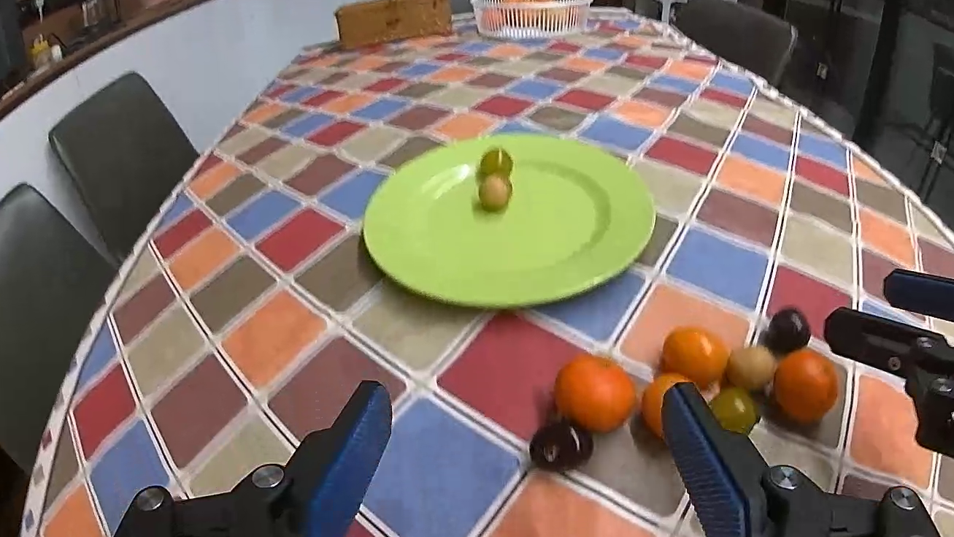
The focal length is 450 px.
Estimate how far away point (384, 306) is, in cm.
28.8
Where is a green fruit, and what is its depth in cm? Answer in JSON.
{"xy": [732, 405], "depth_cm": 19.9}
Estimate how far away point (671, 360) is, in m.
0.23
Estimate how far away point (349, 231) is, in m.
0.35
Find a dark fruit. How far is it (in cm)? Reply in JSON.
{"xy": [561, 445], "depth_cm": 19.2}
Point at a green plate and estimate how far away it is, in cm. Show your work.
Pixel: (574, 224)
Endpoints: (364, 221), (653, 221)
Size in pixels = 653 − 364 = 289 px
True size ≈ 21.5 cm
Depth = focal length × true size ÷ size in pixels = 450 × 21.5 ÷ 289 = 33.5 cm
